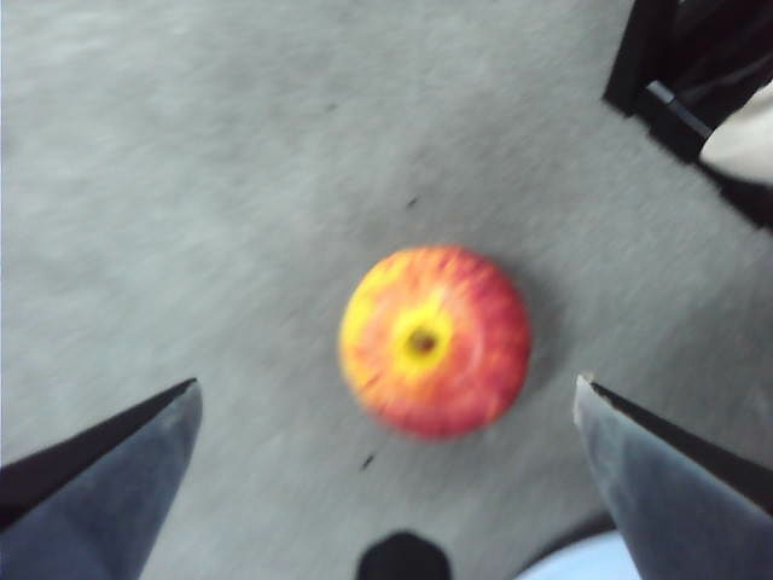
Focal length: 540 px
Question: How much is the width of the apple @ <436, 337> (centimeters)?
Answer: The apple @ <436, 337>: about 7.0 centimeters.

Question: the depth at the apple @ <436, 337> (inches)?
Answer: 7.4 inches from the camera.

